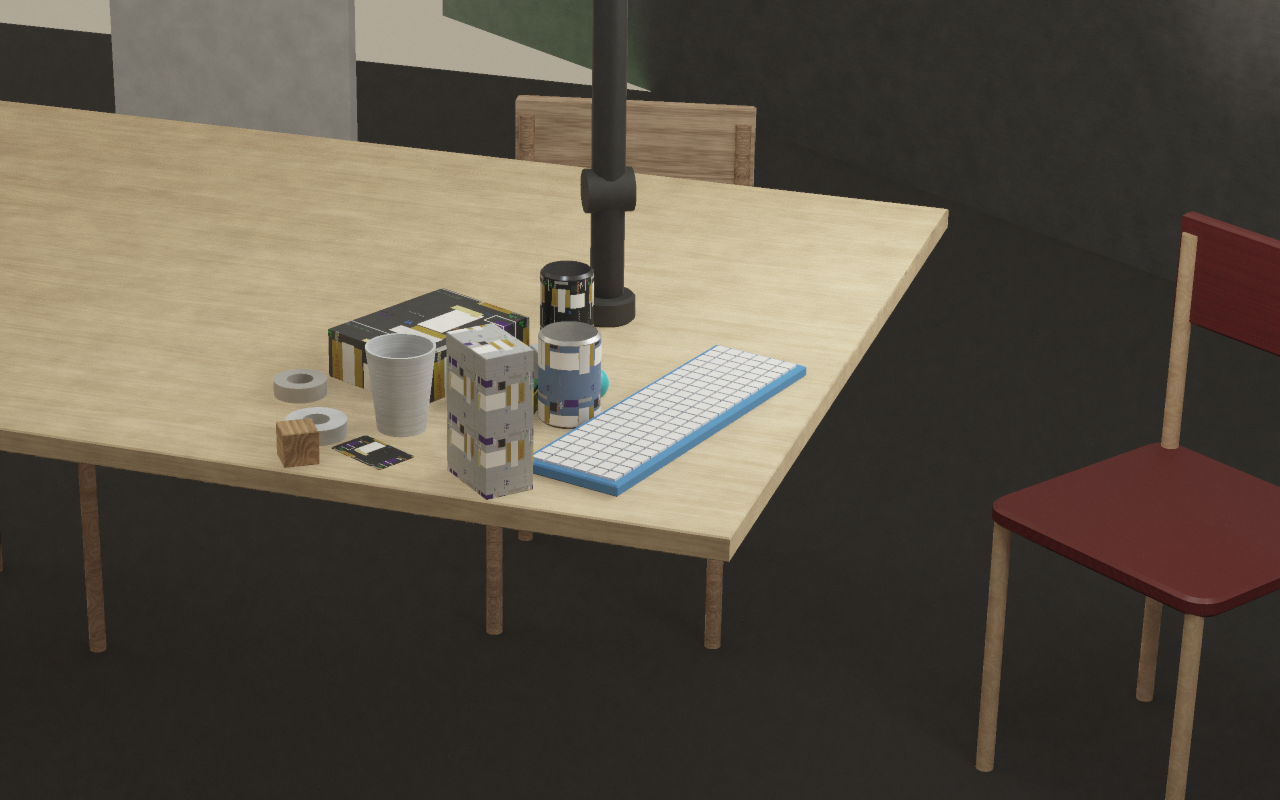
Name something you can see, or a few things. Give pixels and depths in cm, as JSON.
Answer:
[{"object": "box", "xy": [490, 410], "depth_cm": 300.1}, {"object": "keyboard", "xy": [664, 420], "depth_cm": 321.3}]

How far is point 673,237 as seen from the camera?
386.3cm

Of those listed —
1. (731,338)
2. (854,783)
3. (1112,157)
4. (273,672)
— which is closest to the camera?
(731,338)

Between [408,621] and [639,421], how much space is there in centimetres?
169.4

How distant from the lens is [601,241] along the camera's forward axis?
350.3cm

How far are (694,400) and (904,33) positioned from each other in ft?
12.816

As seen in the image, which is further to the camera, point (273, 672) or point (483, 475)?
point (273, 672)

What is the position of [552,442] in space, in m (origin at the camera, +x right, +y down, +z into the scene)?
(-0.100, 0.049, 3.155)

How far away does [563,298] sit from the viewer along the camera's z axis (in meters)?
3.359

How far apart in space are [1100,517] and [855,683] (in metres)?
0.644

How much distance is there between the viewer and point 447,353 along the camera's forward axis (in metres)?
3.054

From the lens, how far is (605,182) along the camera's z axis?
3.470 metres

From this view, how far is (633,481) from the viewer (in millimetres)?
3075

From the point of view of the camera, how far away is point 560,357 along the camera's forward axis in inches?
125.58

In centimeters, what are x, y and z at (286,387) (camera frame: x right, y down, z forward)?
(-42.1, -1.5, 327.9)

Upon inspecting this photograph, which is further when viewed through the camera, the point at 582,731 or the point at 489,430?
the point at 582,731

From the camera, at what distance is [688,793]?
4.294 metres

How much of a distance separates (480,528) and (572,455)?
2071 millimetres
